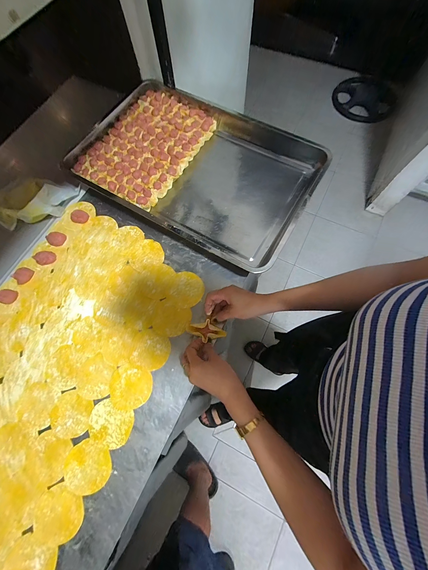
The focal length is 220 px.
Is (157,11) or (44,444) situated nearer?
(44,444)

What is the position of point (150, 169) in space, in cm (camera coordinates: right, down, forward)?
(-16.2, -29.4, 56.9)

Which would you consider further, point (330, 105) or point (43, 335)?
point (330, 105)

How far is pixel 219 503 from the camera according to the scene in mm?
1008

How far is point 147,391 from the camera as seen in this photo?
1.417 ft

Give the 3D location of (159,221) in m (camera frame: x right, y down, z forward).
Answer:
(-0.122, -0.143, 0.500)

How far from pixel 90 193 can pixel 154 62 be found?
1.348ft

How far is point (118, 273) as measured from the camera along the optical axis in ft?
1.672

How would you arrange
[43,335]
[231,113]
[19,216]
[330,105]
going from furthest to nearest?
[330,105] > [231,113] > [19,216] > [43,335]

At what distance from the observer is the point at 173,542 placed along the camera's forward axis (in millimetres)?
647

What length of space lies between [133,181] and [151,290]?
286 millimetres

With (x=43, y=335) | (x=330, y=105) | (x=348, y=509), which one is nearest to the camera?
(x=348, y=509)

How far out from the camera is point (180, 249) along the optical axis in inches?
20.88

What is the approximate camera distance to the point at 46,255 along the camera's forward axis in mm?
513

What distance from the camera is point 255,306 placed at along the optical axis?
414 mm

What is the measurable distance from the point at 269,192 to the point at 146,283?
0.386 meters

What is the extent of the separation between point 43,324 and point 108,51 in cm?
71.4

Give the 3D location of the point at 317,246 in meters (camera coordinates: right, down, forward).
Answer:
(0.666, -0.249, 1.437)

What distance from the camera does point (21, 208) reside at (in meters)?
0.523

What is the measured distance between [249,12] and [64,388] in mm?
1620

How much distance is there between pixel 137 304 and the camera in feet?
1.598

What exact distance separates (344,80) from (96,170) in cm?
240.5
